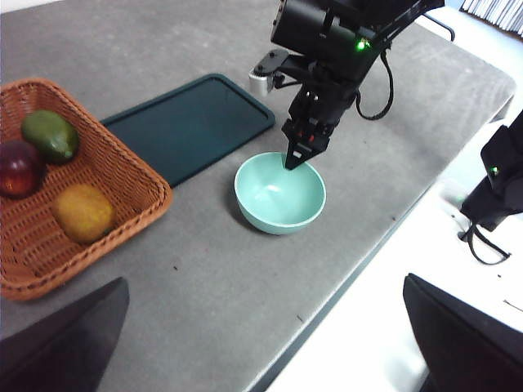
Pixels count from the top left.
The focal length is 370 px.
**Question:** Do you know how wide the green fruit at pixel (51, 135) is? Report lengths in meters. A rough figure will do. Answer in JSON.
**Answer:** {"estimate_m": 0.05}

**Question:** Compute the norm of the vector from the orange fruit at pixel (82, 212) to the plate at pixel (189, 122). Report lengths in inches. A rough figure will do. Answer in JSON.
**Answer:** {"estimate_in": 10}

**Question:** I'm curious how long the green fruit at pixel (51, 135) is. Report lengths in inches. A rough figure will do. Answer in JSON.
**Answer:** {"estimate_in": 3}

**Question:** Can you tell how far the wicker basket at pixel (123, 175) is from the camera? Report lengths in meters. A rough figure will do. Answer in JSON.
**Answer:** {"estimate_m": 0.46}

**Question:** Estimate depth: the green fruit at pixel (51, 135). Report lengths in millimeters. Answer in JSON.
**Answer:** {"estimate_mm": 459}

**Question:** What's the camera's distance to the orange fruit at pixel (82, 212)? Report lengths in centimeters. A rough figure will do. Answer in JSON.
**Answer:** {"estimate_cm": 41}

